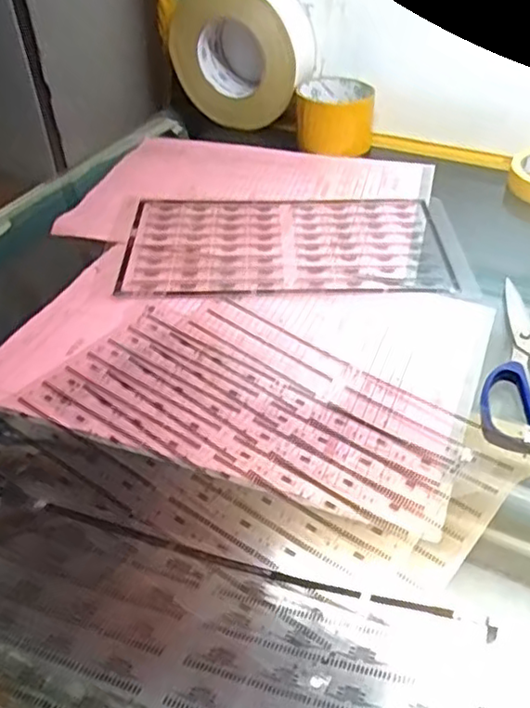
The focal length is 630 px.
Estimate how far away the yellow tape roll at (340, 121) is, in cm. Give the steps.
Edges: (335, 76), (335, 156)
Real size ≈ 8.5 cm
Size in the image = 156 − 76 = 80 px
Distance from the camera = focal length × real size / size in the image = 630 × 8.5 / 80 = 66.9 cm
